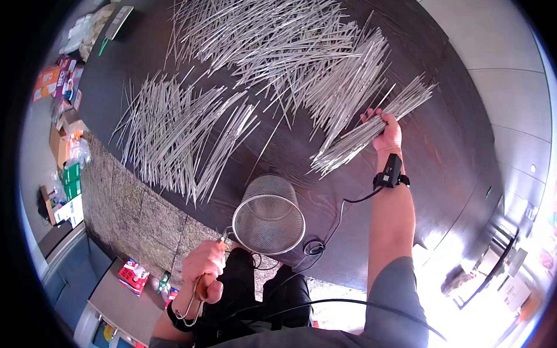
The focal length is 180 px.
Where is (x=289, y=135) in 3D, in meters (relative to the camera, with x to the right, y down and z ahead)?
(0.028, -0.102, 0.474)

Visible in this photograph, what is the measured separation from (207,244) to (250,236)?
6.58 inches

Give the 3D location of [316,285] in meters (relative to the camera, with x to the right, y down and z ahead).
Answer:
(0.301, 0.958, 1.310)

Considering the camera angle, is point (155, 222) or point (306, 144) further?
point (155, 222)

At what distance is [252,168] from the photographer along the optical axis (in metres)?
0.502

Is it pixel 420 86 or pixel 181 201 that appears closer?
pixel 420 86

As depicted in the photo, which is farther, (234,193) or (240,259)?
(240,259)

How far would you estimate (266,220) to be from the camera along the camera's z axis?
0.532 m

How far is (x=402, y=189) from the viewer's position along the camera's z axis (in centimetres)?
30.6

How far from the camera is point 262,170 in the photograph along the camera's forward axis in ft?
1.657

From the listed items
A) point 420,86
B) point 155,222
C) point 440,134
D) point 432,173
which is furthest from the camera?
point 155,222

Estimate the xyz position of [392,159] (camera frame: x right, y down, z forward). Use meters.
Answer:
(0.227, -0.030, 0.310)

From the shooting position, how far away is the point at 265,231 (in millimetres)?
483

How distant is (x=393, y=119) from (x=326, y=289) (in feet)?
4.959

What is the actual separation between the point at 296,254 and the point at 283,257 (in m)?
0.047

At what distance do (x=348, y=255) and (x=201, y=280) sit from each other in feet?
1.851

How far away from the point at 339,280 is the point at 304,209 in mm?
409

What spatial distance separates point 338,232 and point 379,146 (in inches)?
12.68

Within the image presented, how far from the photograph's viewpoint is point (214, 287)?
21.4 cm

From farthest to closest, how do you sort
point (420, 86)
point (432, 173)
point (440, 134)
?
point (432, 173) > point (440, 134) > point (420, 86)

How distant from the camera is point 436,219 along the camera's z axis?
0.583 m

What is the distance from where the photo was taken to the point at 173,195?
0.523m

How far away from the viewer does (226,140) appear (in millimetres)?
475
